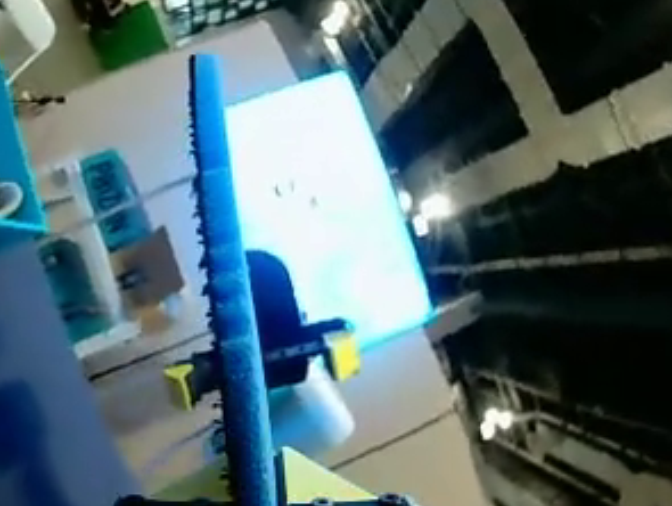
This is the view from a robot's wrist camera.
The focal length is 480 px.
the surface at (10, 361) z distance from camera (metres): 0.59
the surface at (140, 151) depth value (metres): 2.39
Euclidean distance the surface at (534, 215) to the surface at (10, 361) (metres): 5.61
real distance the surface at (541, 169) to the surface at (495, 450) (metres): 4.56
